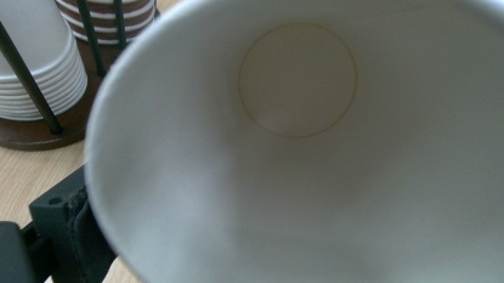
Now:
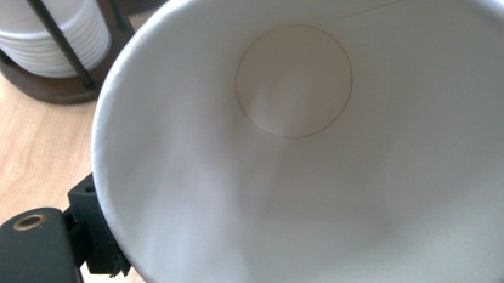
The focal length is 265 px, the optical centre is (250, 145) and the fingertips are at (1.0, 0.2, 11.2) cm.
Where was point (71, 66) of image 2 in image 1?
[38, 111]
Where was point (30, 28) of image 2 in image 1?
out of view
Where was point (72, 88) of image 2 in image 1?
[36, 133]
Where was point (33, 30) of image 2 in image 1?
[0, 74]
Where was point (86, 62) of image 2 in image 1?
[57, 109]
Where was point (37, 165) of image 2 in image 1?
out of view
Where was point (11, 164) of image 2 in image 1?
out of view
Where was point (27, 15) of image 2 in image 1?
out of view
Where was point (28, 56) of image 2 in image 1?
out of view
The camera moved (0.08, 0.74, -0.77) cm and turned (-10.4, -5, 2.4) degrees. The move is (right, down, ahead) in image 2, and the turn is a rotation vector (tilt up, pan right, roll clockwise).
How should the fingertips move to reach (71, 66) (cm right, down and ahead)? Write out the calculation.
Same point in image 1: (38, 111)
Lens distortion: small
Without the rotation = (38, 111) rotated by (10.4, 5, -2.4) degrees = (65, 73)
Parallax in y = 73 - 66 = 7 px, too small to triangulate
Estimated depth: about 20.2 cm
Right of the camera: about -13.8 cm
Down from the camera: about -6.2 cm
Offset = (right, down, depth) - fingertips = (-13.8, -6.2, 20.2) - (1.0, 0.2, 11.2) = (-14.8, -6.4, 9.0) cm
If I closed now, would that point be between the fingertips? no
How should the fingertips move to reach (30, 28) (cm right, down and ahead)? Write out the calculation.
Same point in image 1: out of view, so can't triangulate
Estimated depth: about 16.6 cm
Right of the camera = (x - centre x) * depth / focal length = (30 - 250) * 16.6 / 265 = -13.8 cm
Down from the camera = (y - centre y) * depth / focal length = (28 - 145) * 16.6 / 265 = -7.3 cm
Offset = (right, down, depth) - fingertips = (-13.8, -7.3, 16.6) - (1.0, 0.2, 11.2) = (-14.8, -7.5, 5.4) cm
If I closed now, would that point be between the fingertips? no
